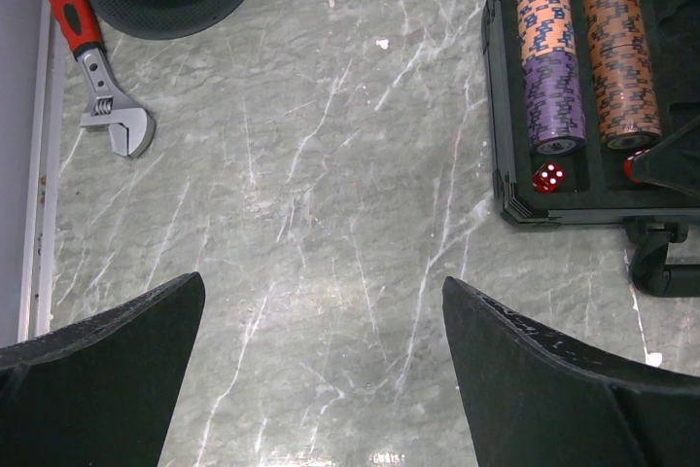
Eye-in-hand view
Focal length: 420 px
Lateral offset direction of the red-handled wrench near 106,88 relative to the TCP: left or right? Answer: left
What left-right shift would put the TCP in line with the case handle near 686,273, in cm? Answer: right 27.1 cm
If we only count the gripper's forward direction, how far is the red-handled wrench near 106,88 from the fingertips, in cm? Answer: approximately 28.3 cm
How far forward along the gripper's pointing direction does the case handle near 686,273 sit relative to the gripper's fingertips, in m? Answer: approximately 0.099 m
